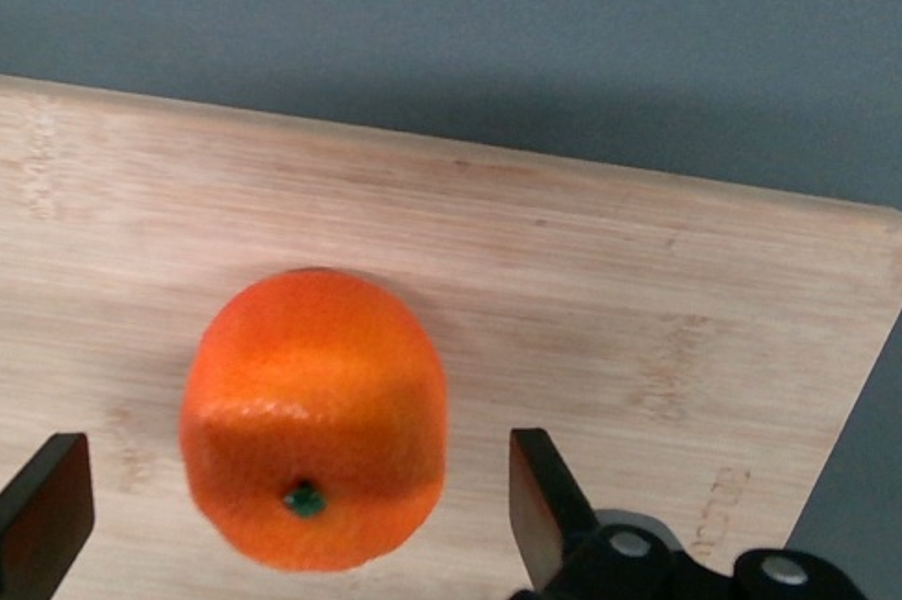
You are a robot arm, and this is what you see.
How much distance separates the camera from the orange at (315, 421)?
Its depth is about 154 mm.
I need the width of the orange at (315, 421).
Just about 63 mm.
